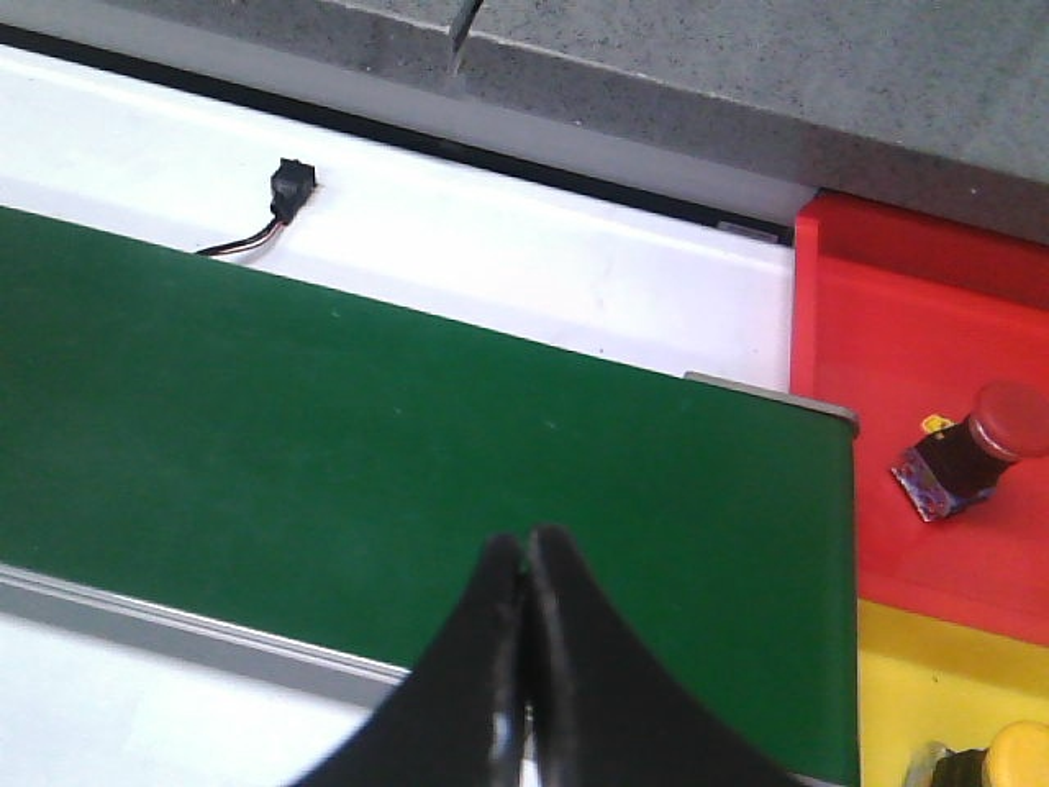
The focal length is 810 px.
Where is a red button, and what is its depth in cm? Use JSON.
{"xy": [1010, 413], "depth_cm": 35.5}
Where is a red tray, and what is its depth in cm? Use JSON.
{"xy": [920, 310], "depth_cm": 48.8}
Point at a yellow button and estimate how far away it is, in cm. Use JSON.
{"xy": [1018, 755], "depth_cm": 27.3}
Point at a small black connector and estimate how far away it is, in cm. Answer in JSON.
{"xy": [292, 181], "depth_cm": 47.0}
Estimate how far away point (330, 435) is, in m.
0.32
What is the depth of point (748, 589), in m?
0.30
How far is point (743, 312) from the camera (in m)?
0.47
